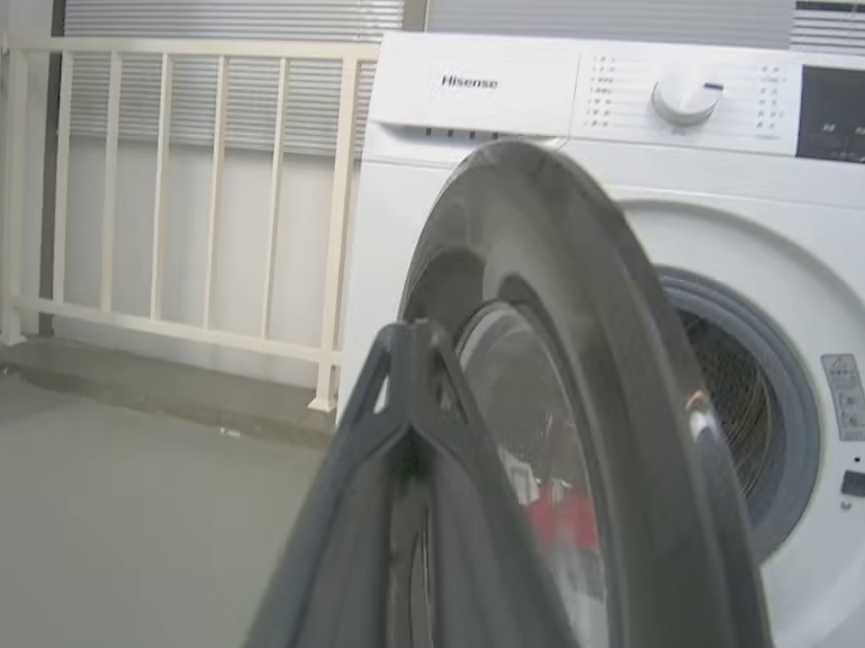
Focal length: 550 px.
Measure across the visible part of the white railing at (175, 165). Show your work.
Actual span ≈ 74.8 cm
Endpoints: (155, 334), (191, 41)
Apparent span = √((191 - 155)² + (334 - 41)²) = 295 px
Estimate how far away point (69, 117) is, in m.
1.412
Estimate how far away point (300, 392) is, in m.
1.470
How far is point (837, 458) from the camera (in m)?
0.482
